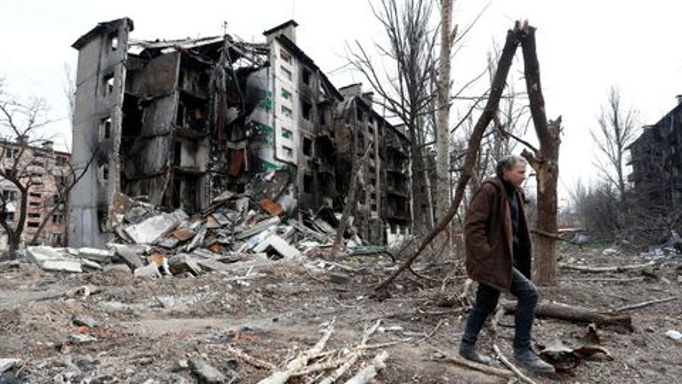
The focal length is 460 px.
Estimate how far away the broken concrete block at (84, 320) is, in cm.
553.1
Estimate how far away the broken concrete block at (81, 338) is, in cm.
470.7
